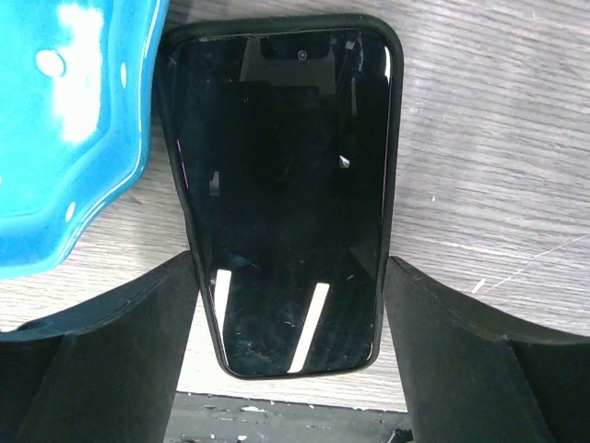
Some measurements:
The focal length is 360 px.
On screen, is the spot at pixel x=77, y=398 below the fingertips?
Yes.
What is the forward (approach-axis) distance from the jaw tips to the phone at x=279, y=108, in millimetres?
Looks like 20 mm.
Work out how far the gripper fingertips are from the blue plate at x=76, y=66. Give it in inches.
3.9 in in a straight line.
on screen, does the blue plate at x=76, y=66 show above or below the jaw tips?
In the photo, the blue plate at x=76, y=66 is above the jaw tips.
